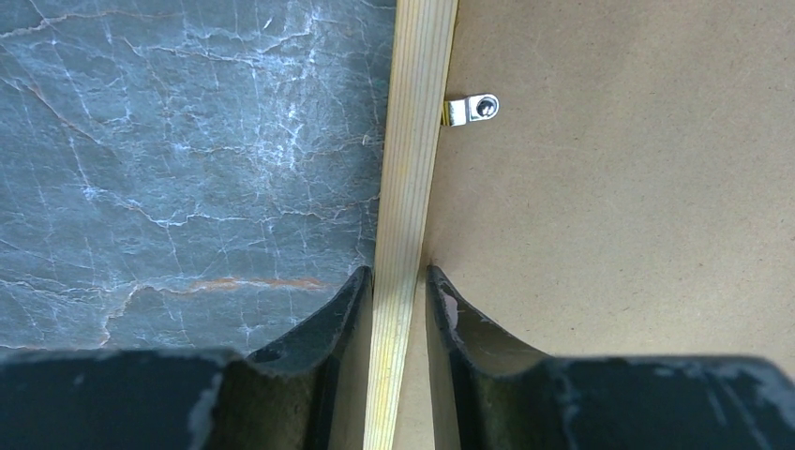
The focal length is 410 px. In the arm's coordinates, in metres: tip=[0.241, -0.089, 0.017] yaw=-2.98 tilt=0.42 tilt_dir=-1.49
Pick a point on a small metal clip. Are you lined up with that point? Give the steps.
Small metal clip: at (475, 108)
Going straight down, the gripper lands at: (398, 276)
Gap right in the picture ≈ 0.025 m
Gap up in the picture ≈ 0.060 m
Picture right, in the arm's axes = (cos(yaw), sin(yaw)) = (cos(-2.98), sin(-2.98)) = (-0.987, -0.161)
Picture up, in the arm's axes = (-sin(yaw), cos(yaw)) = (0.161, -0.987)
Move = gap right × picture right + gap up × picture up = 0.025 × (-0.987, -0.161) + 0.060 × (0.161, -0.987) = (-0.015, -0.063) m
Goal = tip + move = (0.241, -0.089) + (-0.015, -0.063) = (0.226, -0.152) m
Distance to move = √((-0.015)² + (-0.063)²) = 0.065 m
Lined up (within 0.02 m)? 0.065 ≥ 0.02, so no
